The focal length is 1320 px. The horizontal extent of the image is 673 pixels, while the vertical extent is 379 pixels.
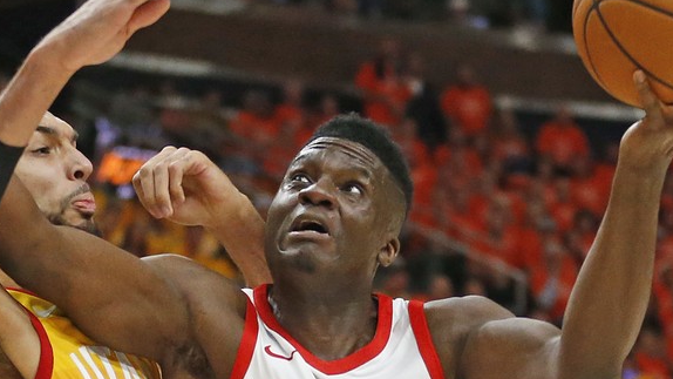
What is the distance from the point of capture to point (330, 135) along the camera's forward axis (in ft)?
12.2

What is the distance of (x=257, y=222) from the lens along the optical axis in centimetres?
396

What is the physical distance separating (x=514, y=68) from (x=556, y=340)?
1380 cm

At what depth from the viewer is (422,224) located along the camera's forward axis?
12.7 meters

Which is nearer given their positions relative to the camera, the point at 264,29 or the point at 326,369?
the point at 326,369

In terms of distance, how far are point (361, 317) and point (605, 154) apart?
41.9 ft

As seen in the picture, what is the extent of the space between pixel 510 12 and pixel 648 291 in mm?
13489

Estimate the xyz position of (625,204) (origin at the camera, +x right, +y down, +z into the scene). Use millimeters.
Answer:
(666, 35, 3066)

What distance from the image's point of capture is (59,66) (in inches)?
105

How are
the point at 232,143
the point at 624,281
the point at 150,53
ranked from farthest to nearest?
the point at 150,53, the point at 232,143, the point at 624,281

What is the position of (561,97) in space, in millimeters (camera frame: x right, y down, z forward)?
(2904, -1184, 17183)

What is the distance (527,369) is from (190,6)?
11.7 meters

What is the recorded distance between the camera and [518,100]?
1690 cm

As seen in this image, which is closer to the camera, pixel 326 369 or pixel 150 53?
pixel 326 369

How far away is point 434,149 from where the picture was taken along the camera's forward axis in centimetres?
1455

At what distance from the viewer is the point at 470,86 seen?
15.4m

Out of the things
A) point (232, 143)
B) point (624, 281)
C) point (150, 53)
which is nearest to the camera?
point (624, 281)

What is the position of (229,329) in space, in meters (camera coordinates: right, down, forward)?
(-0.28, 0.36, 3.42)

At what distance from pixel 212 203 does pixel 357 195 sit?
48 cm

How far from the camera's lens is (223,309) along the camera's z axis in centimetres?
346

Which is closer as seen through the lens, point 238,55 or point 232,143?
point 232,143

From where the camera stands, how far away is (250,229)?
12.9 feet

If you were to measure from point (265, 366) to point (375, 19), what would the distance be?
495 inches
